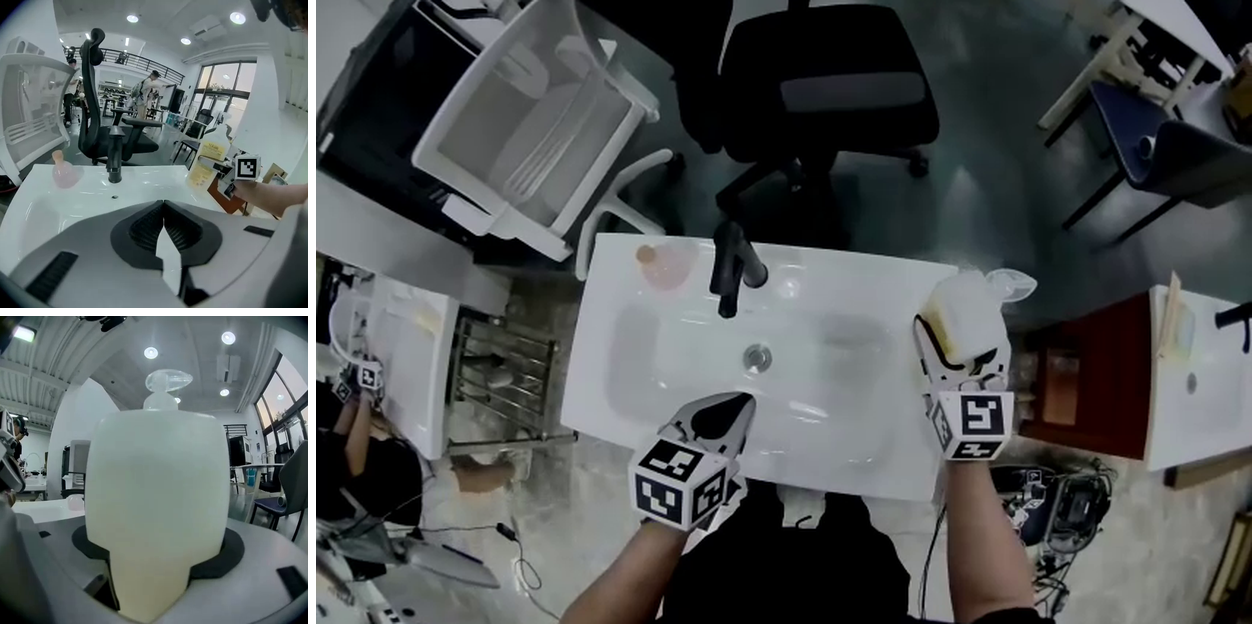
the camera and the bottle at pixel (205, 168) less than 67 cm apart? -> Yes.
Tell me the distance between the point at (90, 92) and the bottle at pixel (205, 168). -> 60.5 cm.
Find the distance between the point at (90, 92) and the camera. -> 35.3 cm.
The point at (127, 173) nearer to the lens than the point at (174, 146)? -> Yes.
